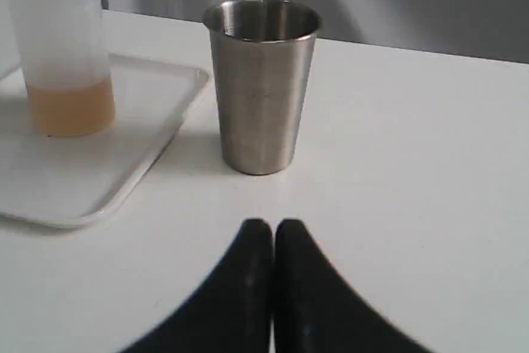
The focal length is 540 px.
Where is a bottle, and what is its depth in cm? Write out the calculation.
Location: (60, 43)
Edges: (17, 42), (103, 30)
Apparent size = sqrt((103 - 17)**2 + (42 - 30)**2) = 87 px
Actual size ~ 6.7 cm
Distance = focal length * actual size / apparent size = 540 * 6.7 / 87 = 41.6 cm
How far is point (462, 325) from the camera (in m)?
0.340
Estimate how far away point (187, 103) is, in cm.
55.3
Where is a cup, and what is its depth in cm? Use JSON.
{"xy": [259, 85], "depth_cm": 41.1}
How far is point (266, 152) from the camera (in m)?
0.447
